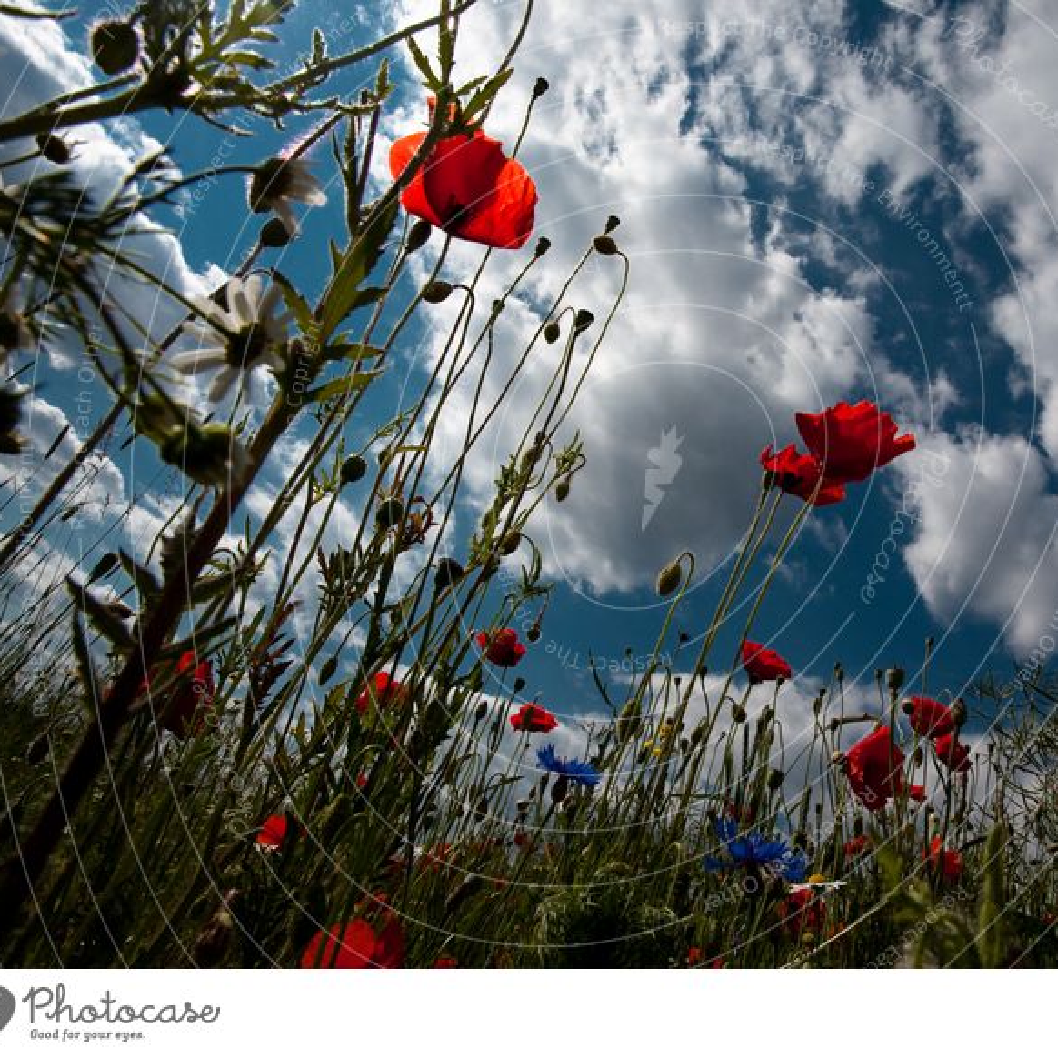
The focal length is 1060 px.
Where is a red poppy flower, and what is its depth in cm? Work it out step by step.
Pixel: (468, 188)
Edge pixels: (393, 148), (533, 222)
Size in pixels = sqrt((533 - 393)^2 + (222 - 148)^2) = 158 px
Real size ≈ 5.5 cm
Distance from the camera = focal length * real size / size in pixels = 1060 * 5.5 / 158 = 36.9 cm
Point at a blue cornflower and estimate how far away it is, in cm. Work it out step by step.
Pixel: (757, 853)
Edge pixels: (717, 837), (806, 866)
Size in pixels = sqrt((806 - 717)^2 + (866 - 837)^2) = 94 px
Real size ≈ 4.5 cm
Distance from the camera = focal length * real size / size in pixels = 1060 * 4.5 / 94 = 50.7 cm
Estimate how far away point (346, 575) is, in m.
0.380
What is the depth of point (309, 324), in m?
0.221
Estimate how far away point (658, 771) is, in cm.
55.5
